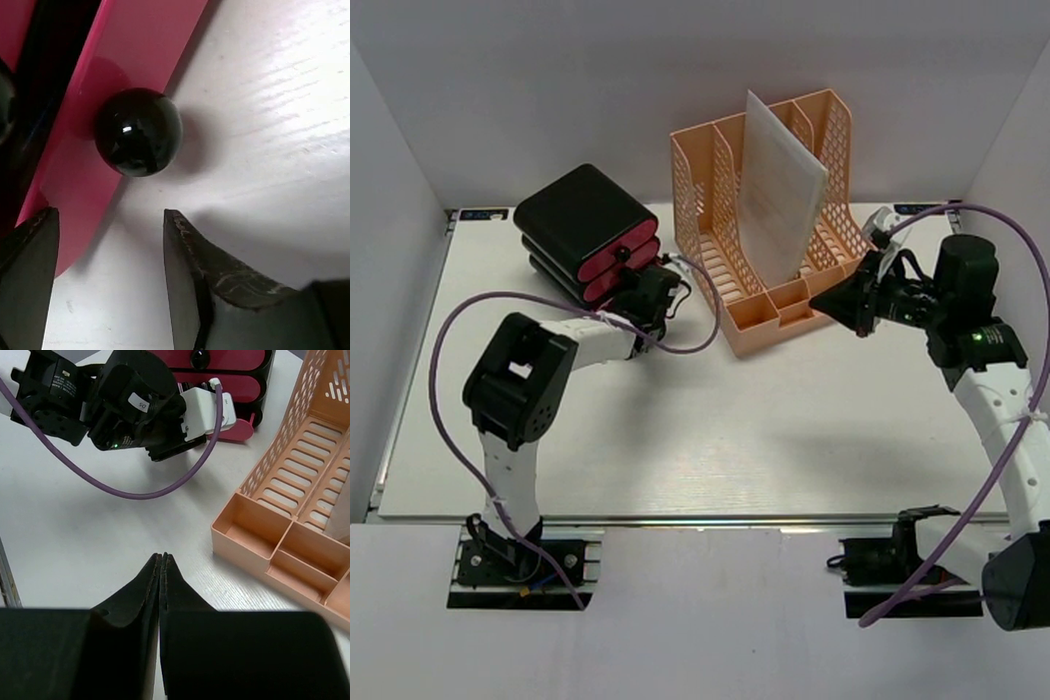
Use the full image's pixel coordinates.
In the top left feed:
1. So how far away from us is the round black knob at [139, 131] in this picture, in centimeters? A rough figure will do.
approx. 12 centimeters
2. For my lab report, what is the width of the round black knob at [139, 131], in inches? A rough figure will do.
approx. 1 inch
